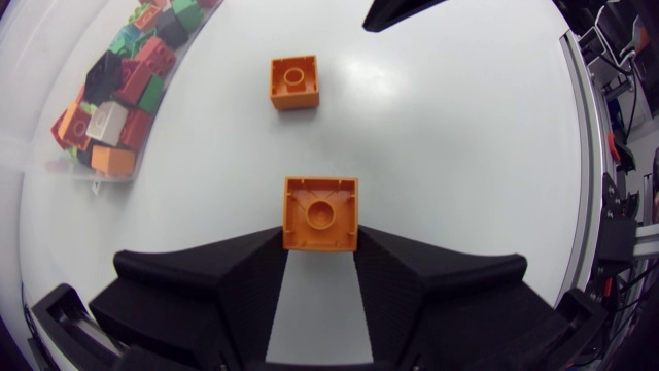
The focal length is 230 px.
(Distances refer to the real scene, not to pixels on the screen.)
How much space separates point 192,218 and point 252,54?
141 mm

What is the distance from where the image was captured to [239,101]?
0.546 feet

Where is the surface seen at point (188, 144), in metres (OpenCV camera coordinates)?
(-0.102, -0.018, 0.161)

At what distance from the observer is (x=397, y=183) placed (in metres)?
0.151

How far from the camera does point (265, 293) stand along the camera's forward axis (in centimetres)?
6.8

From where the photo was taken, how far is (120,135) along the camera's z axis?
0.417 ft

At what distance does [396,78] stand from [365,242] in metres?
0.136

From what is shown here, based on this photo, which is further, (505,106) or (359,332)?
(505,106)

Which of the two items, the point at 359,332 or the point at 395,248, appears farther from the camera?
the point at 359,332

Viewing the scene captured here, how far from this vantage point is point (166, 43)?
0.477 feet

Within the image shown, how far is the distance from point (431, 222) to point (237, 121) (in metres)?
0.157

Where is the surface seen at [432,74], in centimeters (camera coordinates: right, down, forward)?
(9.5, -7.8, 16.8)

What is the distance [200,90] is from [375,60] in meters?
0.147

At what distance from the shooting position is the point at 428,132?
15.8 centimetres

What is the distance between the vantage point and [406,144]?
15.7 cm

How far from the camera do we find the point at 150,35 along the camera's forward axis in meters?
0.122

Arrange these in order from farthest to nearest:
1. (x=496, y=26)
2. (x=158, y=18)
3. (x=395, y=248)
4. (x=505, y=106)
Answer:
(x=496, y=26), (x=505, y=106), (x=158, y=18), (x=395, y=248)

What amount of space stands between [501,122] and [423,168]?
0.099 metres

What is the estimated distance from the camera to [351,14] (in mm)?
183

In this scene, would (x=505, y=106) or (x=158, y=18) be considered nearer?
(x=158, y=18)

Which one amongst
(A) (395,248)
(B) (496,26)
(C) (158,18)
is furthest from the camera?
(B) (496,26)

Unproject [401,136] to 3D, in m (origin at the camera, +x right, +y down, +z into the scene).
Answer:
(0.058, -0.022, 0.158)

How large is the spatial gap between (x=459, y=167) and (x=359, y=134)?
0.080 meters
